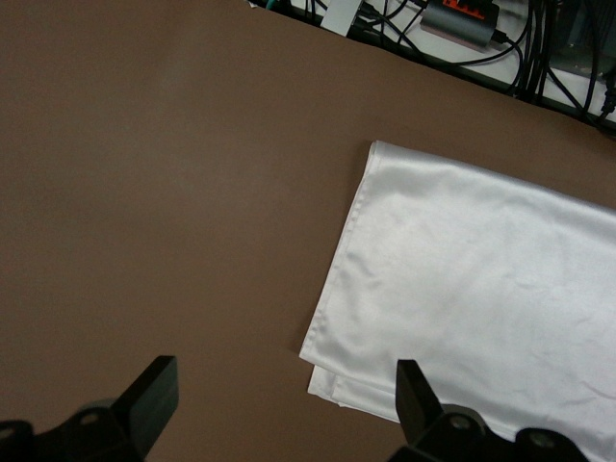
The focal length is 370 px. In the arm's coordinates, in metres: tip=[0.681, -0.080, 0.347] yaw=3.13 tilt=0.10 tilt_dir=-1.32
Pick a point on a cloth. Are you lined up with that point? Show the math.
Cloth: at (472, 271)
Where the gripper would land: (311, 283)
Gap right in the picture: about 0.217 m
Gap up in the picture: about 0.014 m
Picture right, in the arm's axes = (cos(yaw), sin(yaw)) = (cos(3.13), sin(3.13)) = (-1.000, 0.012)
Picture up, in the arm's axes = (-sin(yaw), cos(yaw)) = (-0.012, -1.000)
Move = gap right * picture right + gap up * picture up = 0.217 * (-1.000, 0.012) + 0.014 * (-0.012, -1.000) = (-0.217, -0.011) m
Goal = tip + move = (0.681, -0.080) + (-0.217, -0.011) = (0.464, -0.091) m
Distance to move = sqrt((-0.217)^2 + (-0.011)^2) = 0.217 m
Lined up (within 0.02 m)? 0.217 >= 0.02, so no
